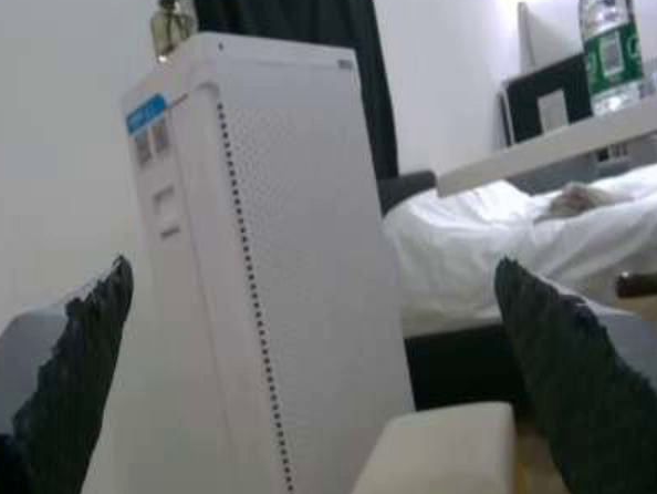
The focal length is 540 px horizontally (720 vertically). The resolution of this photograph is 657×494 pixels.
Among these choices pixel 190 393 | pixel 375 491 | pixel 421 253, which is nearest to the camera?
pixel 375 491

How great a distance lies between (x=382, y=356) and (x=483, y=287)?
773 millimetres

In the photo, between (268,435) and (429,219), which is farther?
(429,219)

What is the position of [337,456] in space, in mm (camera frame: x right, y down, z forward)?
(18, 339, 1142)

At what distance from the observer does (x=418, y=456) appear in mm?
882

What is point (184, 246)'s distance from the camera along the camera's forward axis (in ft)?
3.531

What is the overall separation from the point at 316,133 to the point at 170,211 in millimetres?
360

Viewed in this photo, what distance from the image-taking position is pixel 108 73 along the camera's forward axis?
1.512 metres

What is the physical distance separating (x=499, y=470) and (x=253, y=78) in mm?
707

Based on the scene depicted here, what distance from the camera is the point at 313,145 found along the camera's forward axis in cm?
121.9

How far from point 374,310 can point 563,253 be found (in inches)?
32.89

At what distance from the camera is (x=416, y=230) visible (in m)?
2.150

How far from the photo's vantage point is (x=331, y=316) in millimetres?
1191

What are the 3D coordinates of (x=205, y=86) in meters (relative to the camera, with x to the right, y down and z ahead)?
(-0.234, -0.226, 1.003)

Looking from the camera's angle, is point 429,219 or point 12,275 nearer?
point 12,275

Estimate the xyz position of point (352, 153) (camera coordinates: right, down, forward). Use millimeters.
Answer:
(54, -172, 1349)

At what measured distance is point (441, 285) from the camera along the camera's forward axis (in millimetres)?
2065

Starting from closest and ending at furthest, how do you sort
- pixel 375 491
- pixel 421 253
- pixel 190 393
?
1. pixel 375 491
2. pixel 190 393
3. pixel 421 253

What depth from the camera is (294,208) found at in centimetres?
113.8

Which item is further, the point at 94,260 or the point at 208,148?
the point at 94,260

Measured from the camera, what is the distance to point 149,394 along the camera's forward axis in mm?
1481

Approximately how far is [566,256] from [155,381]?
1.345m

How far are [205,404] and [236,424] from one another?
0.280 feet
